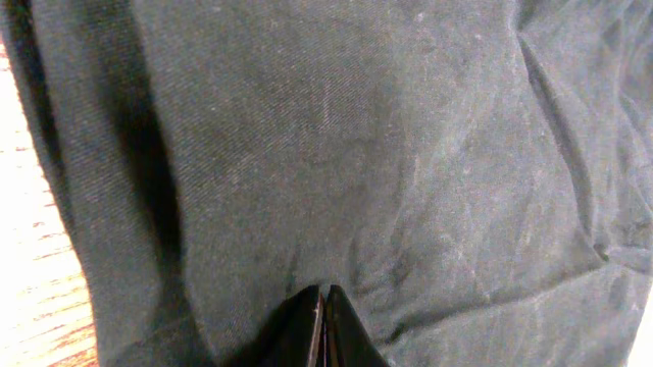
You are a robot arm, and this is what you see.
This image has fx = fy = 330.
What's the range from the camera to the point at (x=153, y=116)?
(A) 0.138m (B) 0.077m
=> B
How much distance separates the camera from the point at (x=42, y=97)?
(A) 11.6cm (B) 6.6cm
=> B
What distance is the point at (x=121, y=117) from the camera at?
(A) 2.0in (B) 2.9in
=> B
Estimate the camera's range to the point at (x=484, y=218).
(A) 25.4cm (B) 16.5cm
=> B
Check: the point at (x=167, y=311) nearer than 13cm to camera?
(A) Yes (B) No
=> A
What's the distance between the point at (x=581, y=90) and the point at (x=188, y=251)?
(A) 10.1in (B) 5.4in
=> A
